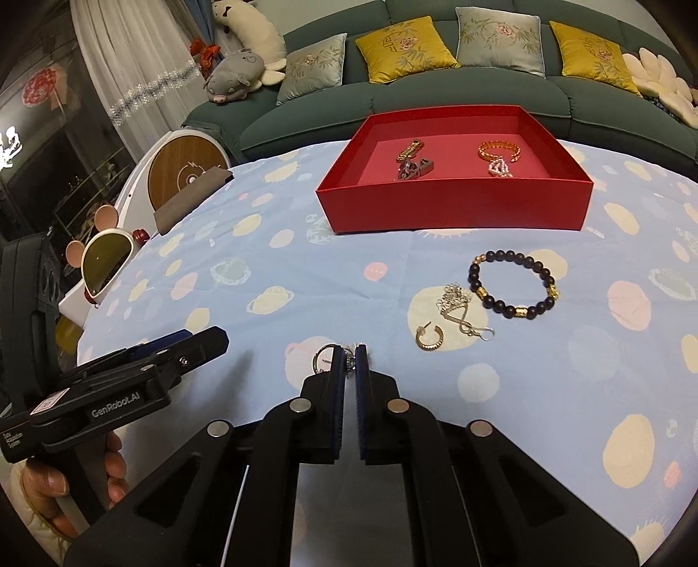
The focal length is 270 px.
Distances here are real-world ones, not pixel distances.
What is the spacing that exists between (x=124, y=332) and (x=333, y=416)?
37.9cm

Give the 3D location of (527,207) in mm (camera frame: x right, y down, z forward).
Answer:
(141, -60, 172)

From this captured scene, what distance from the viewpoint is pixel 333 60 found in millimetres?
1002

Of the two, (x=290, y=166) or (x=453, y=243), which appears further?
(x=290, y=166)

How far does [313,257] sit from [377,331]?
0.343 feet

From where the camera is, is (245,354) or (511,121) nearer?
(245,354)

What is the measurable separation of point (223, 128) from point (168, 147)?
1.070ft

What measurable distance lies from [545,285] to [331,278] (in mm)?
167

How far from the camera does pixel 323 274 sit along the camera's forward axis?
0.23 meters

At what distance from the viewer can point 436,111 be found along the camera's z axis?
0.32m

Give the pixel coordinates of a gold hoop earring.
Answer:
(430, 338)

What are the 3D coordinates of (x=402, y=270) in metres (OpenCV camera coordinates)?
(0.041, -0.010, 0.203)

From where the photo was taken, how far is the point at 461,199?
0.19 m

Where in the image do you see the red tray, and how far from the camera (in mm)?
[454,205], 196 mm

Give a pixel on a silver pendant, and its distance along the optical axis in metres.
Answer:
(463,312), 0.163 metres

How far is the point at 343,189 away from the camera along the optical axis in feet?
0.70

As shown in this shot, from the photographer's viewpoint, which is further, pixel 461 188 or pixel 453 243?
pixel 453 243

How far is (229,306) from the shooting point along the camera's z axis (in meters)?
0.24

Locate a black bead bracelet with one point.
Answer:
(513, 284)

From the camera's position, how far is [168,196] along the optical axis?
0.91 metres

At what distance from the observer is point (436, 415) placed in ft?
0.42
